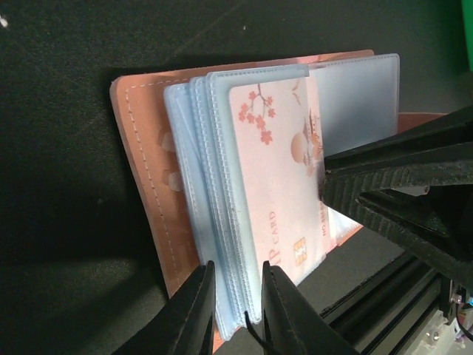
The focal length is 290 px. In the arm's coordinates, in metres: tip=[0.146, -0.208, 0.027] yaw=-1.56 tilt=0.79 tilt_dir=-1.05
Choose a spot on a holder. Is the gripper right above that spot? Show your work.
Holder: pixel (141, 170)
Going straight down, the gripper lands at: (226, 273)
Error right in the picture ≈ -0.027 m
Error up in the picture ≈ 0.036 m
Picture right, in the arm's axes = (cos(yaw), sin(yaw)) = (cos(-1.56), sin(-1.56)) = (0.011, -1.000)
Picture up, in the arm's axes = (-sin(yaw), cos(yaw)) = (1.000, 0.011)
Move = error right × picture right + error up × picture up = -0.027 × (0.011, -1.000) + 0.036 × (1.000, 0.011) = (0.036, 0.027) m
New position = tip + move = (0.146, -0.208) + (0.036, 0.027) = (0.182, -0.181) m
Length of the move = √(0.036² + 0.027²) = 0.045 m
Lined up (within 0.02 m)? 0.045 ≥ 0.02, so no
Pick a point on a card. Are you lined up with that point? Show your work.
Card: pixel (275, 192)
Going straight down, the gripper lands at: (226, 273)
Error right in the picture ≈ 0.024 m
Error up in the picture ≈ 0.026 m
Picture right, in the arm's axes = (cos(yaw), sin(yaw)) = (cos(-1.56), sin(-1.56)) = (0.011, -1.000)
Picture up, in the arm's axes = (-sin(yaw), cos(yaw)) = (1.000, 0.011)
Move = error right × picture right + error up × picture up = 0.024 × (0.011, -1.000) + 0.026 × (1.000, 0.011) = (0.026, -0.024) m
New position = tip + move = (0.146, -0.208) + (0.026, -0.024) = (0.172, -0.232) m
Length of the move = √(0.026² + (-0.024)²) = 0.035 m
Lined up (within 0.02 m)? 0.035 ≥ 0.02, so no
